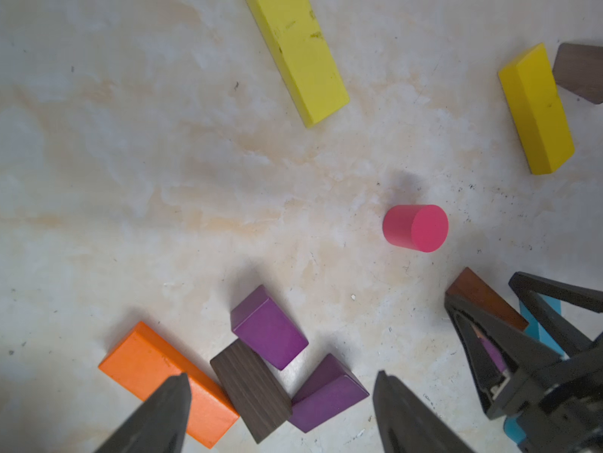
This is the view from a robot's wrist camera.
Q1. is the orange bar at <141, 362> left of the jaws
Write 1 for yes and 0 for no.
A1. 1

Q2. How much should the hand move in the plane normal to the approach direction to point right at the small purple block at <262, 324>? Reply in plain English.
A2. The alignment correction needed for the small purple block at <262, 324> in gripper coordinates is 0.3 inches left and 1.1 inches down.

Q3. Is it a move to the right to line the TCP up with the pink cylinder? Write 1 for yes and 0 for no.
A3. 1

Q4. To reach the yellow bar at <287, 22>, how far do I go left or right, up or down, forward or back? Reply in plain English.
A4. Move 0.3 inches right, 5.0 inches up and 4.7 inches forward.

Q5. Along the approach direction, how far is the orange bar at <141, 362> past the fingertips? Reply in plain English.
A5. It's 1.7 inches.

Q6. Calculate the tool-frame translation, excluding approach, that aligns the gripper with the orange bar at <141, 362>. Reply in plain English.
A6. To center the orange bar at <141, 362> on the tool axis, the gripper moves 3.2 inches left and 1.6 inches down.

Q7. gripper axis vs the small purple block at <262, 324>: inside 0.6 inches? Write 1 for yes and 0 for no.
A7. 0

